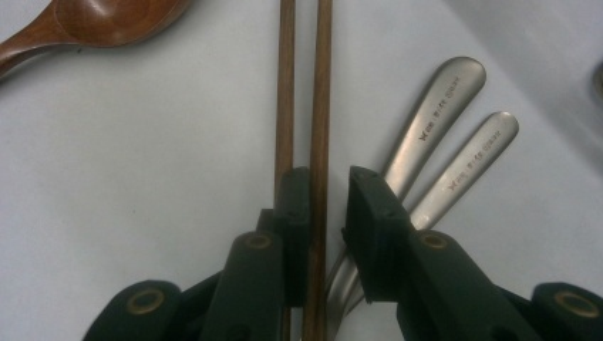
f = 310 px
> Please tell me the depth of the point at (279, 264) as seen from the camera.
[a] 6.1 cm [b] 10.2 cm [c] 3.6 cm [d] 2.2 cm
a
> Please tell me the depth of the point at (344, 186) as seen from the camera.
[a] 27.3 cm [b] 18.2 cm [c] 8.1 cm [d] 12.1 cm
d
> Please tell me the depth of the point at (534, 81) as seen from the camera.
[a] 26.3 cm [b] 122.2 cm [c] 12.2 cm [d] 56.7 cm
c
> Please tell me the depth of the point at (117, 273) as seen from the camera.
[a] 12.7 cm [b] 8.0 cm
a
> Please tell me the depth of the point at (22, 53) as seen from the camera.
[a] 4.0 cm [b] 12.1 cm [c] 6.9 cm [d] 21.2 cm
b
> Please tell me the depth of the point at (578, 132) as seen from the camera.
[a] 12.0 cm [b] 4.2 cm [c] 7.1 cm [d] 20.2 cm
a
